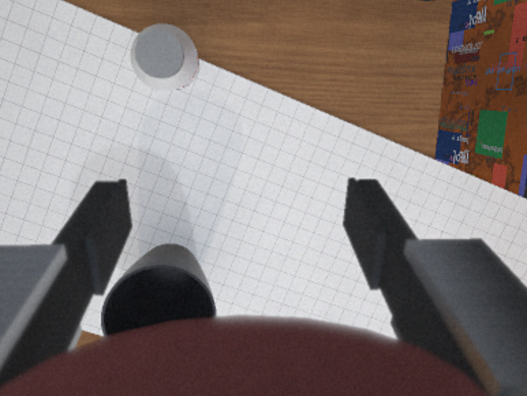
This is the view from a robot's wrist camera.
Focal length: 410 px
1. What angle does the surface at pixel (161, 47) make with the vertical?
about 90 deg
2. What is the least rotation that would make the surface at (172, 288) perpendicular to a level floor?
about 90 deg
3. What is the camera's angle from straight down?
about 17 deg
